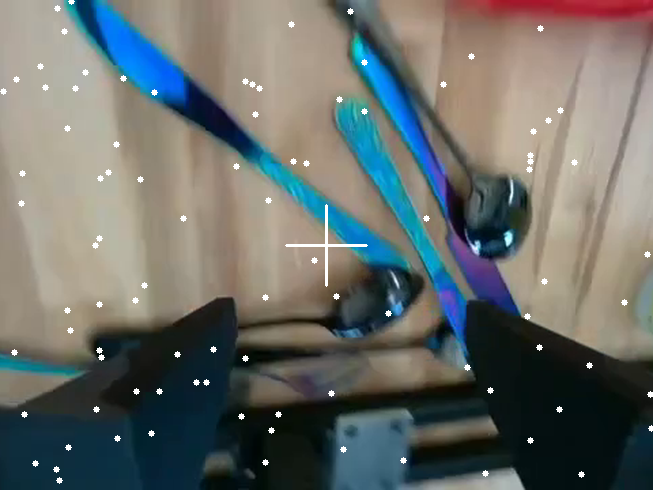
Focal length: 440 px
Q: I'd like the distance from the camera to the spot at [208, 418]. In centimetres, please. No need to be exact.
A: 9 centimetres
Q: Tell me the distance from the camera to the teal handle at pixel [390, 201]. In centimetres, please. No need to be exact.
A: 26 centimetres
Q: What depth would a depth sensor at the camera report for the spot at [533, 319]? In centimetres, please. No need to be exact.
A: 32 centimetres
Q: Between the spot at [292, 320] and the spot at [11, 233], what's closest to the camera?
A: the spot at [11, 233]
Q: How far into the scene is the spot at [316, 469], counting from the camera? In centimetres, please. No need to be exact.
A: 23 centimetres
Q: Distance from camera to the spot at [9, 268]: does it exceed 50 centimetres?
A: nope
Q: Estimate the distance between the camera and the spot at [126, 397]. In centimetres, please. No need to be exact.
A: 6 centimetres
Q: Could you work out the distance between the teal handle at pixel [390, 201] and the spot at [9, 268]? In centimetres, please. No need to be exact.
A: 21 centimetres
